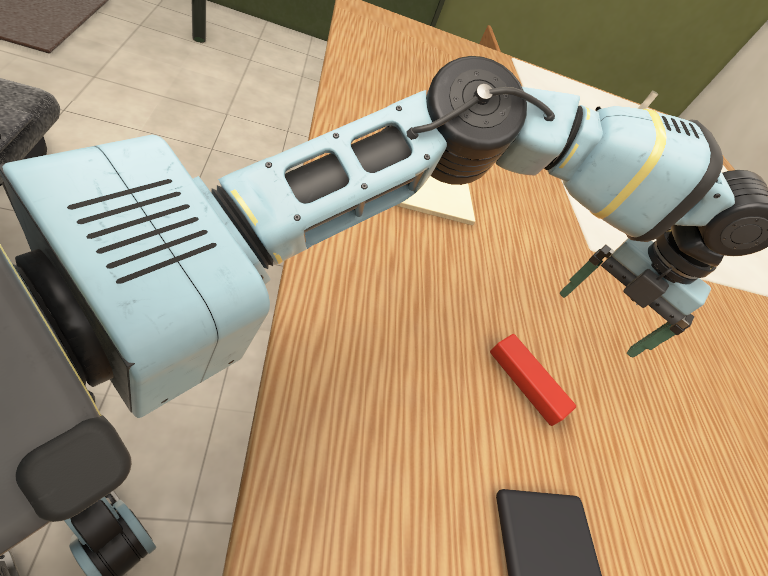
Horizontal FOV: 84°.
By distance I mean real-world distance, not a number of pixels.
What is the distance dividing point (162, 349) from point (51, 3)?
114.72 inches

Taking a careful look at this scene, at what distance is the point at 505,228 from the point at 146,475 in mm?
1119

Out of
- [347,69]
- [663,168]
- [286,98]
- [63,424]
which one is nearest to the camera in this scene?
[63,424]

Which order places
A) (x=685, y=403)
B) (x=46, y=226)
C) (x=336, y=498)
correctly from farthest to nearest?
(x=685, y=403), (x=336, y=498), (x=46, y=226)

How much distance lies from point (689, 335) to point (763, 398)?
19.0cm

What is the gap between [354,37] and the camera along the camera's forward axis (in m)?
1.40

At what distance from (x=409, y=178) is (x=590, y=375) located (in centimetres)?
63.3

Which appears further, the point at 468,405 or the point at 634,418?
the point at 634,418

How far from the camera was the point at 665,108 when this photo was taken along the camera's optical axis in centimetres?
338.4

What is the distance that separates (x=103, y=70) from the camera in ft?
6.73

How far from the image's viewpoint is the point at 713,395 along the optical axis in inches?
35.45

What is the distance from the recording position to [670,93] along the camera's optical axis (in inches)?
129.49

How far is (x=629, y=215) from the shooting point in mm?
437

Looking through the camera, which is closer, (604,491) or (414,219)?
(604,491)

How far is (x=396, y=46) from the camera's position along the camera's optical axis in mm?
1465

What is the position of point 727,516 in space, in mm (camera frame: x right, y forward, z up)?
(581, 726, -386)

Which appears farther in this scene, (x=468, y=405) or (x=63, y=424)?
(x=468, y=405)

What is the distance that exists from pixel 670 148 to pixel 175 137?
202.7cm

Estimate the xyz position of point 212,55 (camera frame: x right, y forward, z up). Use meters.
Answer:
(-0.969, 2.427, 1.314)

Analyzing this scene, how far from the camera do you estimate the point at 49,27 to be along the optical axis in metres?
2.09

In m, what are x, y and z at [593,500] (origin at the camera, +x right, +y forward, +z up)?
(0.324, 0.664, -0.329)

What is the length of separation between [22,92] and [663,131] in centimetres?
140.9

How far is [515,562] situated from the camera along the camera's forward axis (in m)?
0.55
